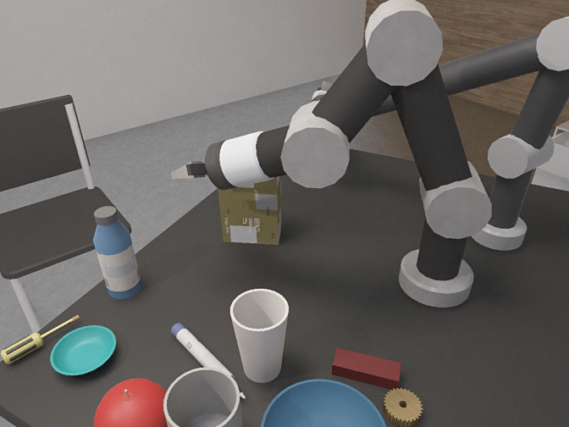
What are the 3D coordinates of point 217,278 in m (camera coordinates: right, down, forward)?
(-0.107, 0.103, 0.725)

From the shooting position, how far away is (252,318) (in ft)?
1.87

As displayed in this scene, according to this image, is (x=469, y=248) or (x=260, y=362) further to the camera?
(x=469, y=248)

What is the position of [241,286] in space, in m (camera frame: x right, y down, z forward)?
(-0.066, 0.113, 0.709)

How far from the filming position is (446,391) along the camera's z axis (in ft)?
1.82

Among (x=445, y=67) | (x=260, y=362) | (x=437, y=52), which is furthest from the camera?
(x=445, y=67)

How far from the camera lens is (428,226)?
64.0cm

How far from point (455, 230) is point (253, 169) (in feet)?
0.89

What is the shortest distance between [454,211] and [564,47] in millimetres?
249

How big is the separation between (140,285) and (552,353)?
0.58 m

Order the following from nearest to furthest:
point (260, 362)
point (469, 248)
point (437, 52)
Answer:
point (437, 52)
point (260, 362)
point (469, 248)

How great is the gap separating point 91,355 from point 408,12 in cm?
55.6

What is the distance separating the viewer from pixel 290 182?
983 millimetres

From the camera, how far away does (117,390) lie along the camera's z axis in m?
0.47

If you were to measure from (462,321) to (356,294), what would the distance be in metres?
0.15

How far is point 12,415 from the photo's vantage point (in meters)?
0.53

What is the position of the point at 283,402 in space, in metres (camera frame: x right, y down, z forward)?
(-0.002, 0.211, 0.513)

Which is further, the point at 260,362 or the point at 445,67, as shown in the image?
the point at 445,67

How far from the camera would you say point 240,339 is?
52.2 centimetres

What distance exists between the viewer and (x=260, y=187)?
73.7 centimetres

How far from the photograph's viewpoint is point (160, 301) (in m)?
0.68

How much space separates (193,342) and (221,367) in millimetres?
56
